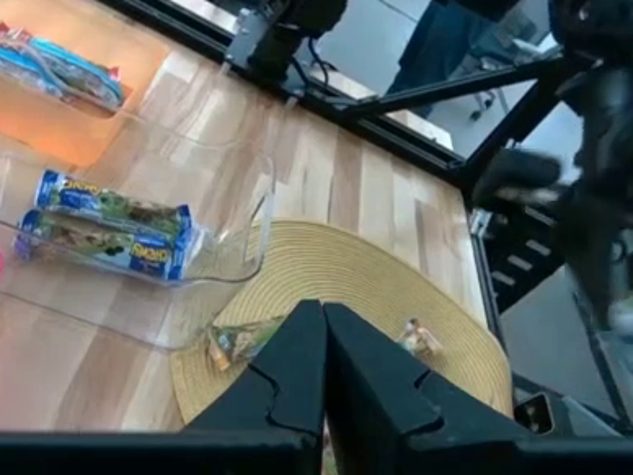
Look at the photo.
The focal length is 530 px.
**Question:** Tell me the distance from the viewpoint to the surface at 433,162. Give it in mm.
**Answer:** I'd say 875 mm.

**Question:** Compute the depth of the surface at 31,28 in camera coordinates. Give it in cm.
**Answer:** 60 cm from the camera.

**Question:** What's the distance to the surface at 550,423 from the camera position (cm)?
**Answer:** 51 cm.

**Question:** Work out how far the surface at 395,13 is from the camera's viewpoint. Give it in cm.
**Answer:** Looks like 365 cm.

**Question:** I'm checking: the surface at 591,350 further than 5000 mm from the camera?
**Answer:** no

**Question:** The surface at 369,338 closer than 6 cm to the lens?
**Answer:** no

